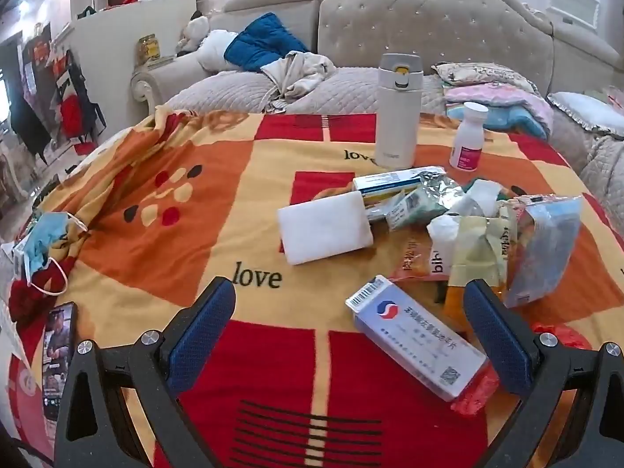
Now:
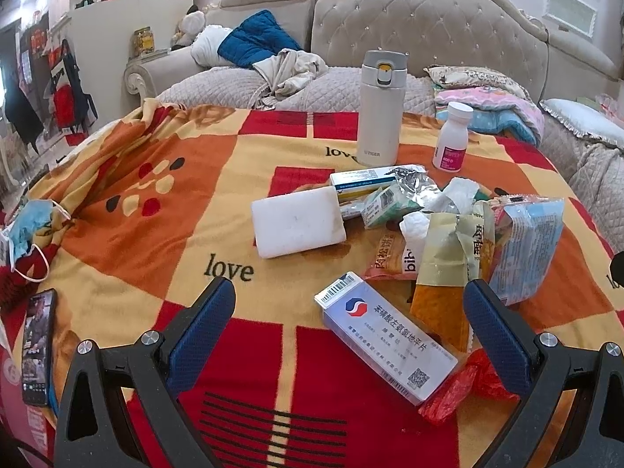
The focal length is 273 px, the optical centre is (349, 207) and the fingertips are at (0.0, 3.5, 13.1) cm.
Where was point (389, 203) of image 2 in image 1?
[415, 206]
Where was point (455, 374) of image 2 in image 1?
[483, 370]
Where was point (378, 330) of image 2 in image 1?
[409, 330]
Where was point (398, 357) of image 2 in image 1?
[430, 356]
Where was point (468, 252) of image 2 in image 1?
[498, 254]
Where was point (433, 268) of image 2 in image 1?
[463, 270]
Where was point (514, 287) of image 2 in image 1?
[536, 283]
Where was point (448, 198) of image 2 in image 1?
[472, 200]
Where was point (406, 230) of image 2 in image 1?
[434, 233]
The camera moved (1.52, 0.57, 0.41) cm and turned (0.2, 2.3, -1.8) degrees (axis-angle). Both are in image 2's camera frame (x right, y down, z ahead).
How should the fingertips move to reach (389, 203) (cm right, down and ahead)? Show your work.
Match in image 1: (415, 206)
Lens distortion: too large to triangulate
Estimated depth ≈ 25.0 cm
Right of the camera = (x - centre x) × depth / focal length = (389 - 349) × 25.0 / 273 = 3.7 cm
Down from the camera = (y - centre y) × depth / focal length = (203 - 207) × 25.0 / 273 = -0.4 cm
Offset = (right, down, depth) - fingertips = (3.7, -0.4, 25.0) - (0.0, 3.5, 13.1) = (3.7, -3.9, 11.9) cm
Would closing now pinch that exact spot? no
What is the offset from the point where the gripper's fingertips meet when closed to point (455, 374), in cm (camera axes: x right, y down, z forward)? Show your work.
Match in image 1: (483, 370)
Lens distortion: too large to triangulate
Estimated depth ≈ 17.3 cm
Right of the camera ≈ 8.3 cm
Down from the camera ≈ 13.1 cm
Offset = (right, down, depth) - fingertips = (8.3, 13.1, 17.3) - (0.0, 3.5, 13.1) = (8.3, 9.6, 4.2) cm
Would closing now pinch that exact spot? no
